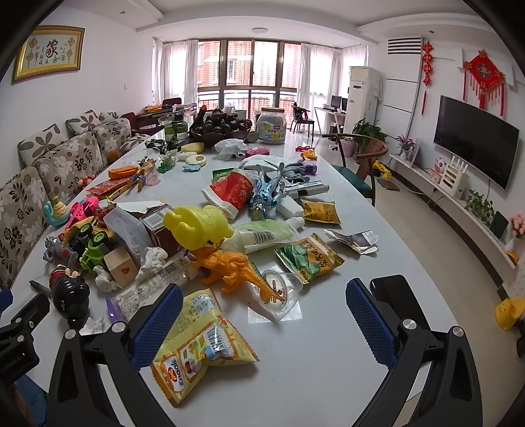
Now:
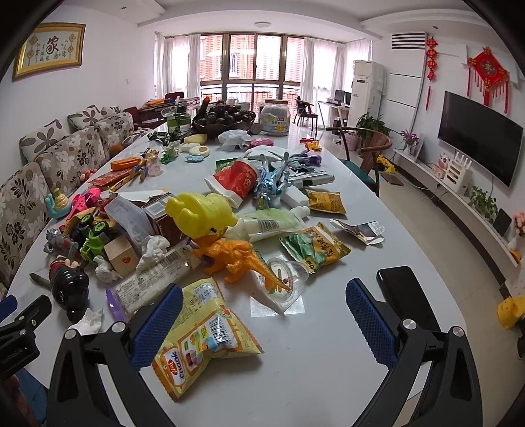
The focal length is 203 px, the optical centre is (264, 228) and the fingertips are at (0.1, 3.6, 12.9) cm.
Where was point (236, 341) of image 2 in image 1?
[232, 349]
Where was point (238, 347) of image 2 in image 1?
[234, 355]
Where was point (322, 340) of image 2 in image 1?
[316, 348]
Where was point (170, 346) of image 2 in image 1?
[169, 354]
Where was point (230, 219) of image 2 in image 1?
[226, 231]
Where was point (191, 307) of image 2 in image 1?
[189, 317]
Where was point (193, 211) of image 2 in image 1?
[190, 224]
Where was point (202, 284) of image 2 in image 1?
[200, 295]
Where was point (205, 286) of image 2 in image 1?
[202, 297]
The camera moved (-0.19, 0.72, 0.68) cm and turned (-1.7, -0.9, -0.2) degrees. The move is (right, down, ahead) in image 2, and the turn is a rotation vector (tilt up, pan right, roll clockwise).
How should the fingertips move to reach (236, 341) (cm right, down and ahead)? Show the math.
In image 1: (232, 349)
Lens distortion: too large to triangulate
Depth ≈ 13.9 cm
Right of the camera ≈ -2.2 cm
Down from the camera ≈ 8.8 cm
Offset = (right, down, depth) − fingertips = (-2.2, 8.8, 13.9) − (0.1, 3.6, 12.9) = (-2.3, 5.2, 1.0) cm
Between the fingers? no
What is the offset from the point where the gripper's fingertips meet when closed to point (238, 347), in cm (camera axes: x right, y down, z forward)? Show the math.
In image 1: (234, 355)
Lens distortion: too large to triangulate
Depth ≈ 13.7 cm
Right of the camera ≈ -2.0 cm
Down from the camera ≈ 9.2 cm
Offset = (right, down, depth) − fingertips = (-2.0, 9.2, 13.7) − (0.1, 3.6, 12.9) = (-2.1, 5.6, 0.8) cm
Between the fingers? no
